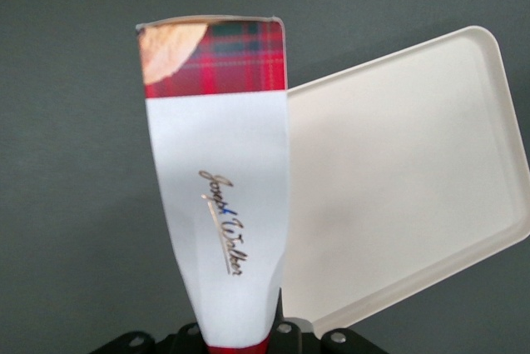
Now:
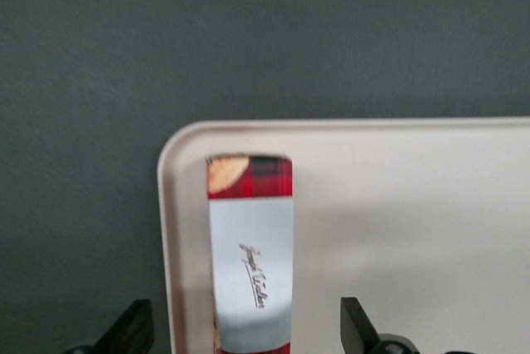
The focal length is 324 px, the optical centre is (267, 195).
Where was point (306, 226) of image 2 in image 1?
[303, 165]
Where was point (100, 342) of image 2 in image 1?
on the gripper
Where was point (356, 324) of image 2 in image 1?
on the gripper
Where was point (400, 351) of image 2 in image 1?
on the gripper
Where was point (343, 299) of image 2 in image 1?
on the gripper
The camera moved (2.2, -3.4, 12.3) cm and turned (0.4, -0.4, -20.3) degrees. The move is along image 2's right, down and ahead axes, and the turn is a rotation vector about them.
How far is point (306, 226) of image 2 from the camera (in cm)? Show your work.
In image 1: (303, 165)
Lens distortion: small
With the camera's turn undone = (303, 165) rotated by (-0.4, 0.4, 20.3) degrees = (313, 182)
Parallax in y = 182 - 226 = -44 px
Pixels from centre = 182 - 195 = -13 px
Depth = (focal length * move down - pixels from centre * move ahead) / parallax = (324 * (-3.4) - (-13) * 12.3) / (-44) = (-1101.6 - (-159.9)) / (-44) = -941.7 / (-44) = 21.4 cm
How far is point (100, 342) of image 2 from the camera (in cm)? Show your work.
In image 1: it moves with the camera, so can't triangulate
Depth: about 11.5 cm
